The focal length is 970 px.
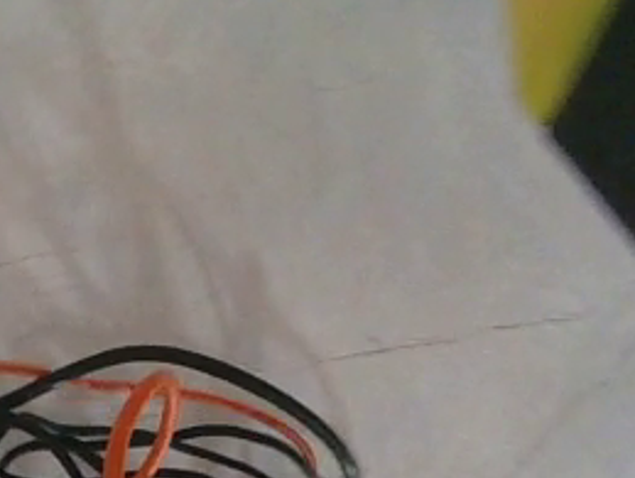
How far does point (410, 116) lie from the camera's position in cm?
20.6

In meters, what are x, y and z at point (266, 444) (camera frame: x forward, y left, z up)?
(0.187, 0.010, -0.040)

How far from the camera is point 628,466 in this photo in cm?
24.6

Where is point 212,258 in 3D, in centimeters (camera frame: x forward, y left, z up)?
(18.0, 2.0, -0.4)

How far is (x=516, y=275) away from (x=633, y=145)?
0.118 meters

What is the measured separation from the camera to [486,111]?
0.712 ft

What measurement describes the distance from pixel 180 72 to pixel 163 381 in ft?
0.182

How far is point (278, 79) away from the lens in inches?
7.39

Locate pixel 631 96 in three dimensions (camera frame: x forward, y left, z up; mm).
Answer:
(104, -30, 14)

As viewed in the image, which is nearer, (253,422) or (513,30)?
(513,30)

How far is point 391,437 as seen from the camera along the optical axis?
20.4 centimetres

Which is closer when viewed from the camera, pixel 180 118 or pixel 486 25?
pixel 180 118

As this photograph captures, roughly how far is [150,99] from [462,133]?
7.2 centimetres

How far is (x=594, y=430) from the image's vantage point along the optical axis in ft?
0.783

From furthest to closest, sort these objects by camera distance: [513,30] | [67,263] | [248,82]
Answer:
[248,82]
[67,263]
[513,30]

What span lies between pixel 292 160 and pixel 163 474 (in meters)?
0.065

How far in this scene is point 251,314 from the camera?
0.607 feet

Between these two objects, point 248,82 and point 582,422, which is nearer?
point 248,82

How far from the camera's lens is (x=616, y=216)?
0.114m

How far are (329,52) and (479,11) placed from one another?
0.128ft

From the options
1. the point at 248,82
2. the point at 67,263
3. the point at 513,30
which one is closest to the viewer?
the point at 513,30

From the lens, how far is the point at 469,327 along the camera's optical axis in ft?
0.708

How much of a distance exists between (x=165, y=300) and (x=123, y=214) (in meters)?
0.018
